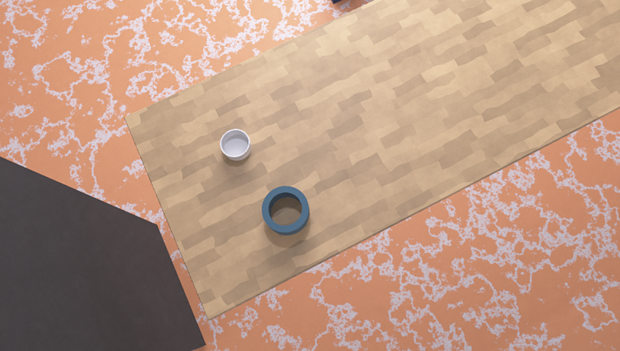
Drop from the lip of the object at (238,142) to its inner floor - 2.8 centimeters
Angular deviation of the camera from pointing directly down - 16°
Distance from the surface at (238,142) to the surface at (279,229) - 25.1 centimeters
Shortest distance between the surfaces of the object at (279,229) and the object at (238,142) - 11.8 centimeters
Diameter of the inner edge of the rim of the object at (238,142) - 6.6 centimeters
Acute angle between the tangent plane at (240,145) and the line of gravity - 90°
